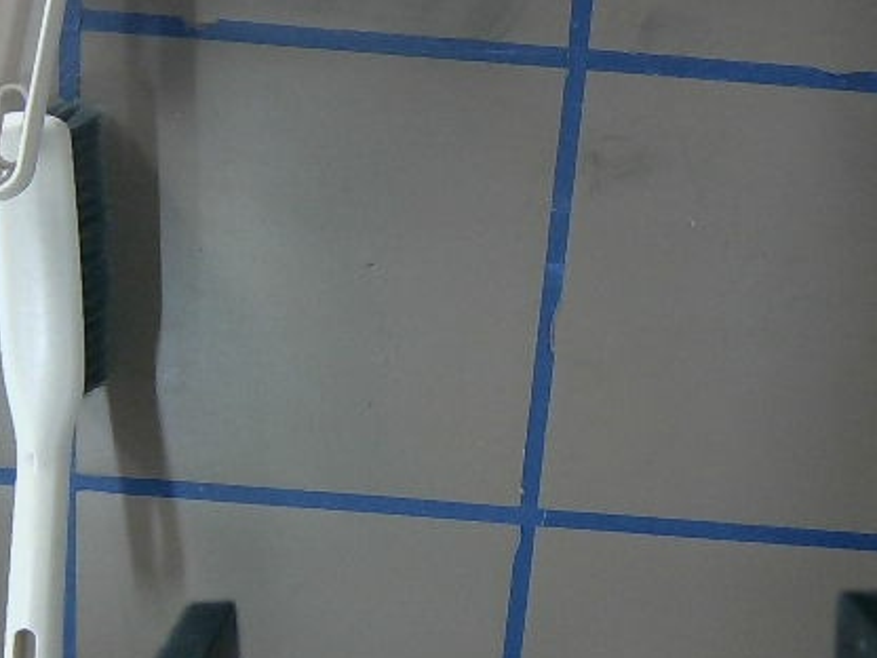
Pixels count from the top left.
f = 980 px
vertical error from the tool axis to the dustpan handle at column 13, row 62, wrist view	Up: 116 millimetres.
the dustpan handle at column 13, row 62 left-right offset from the fingertips	Left: 197 millimetres.
alignment offset from the gripper's centerline to the brush handle at column 36, row 243	Left: 204 millimetres / up: 39 millimetres.
estimated depth of the dustpan handle at column 13, row 62	402 millimetres.
the brush handle at column 36, row 243 forward separation from fingertips along the gripper's axis	281 millimetres.
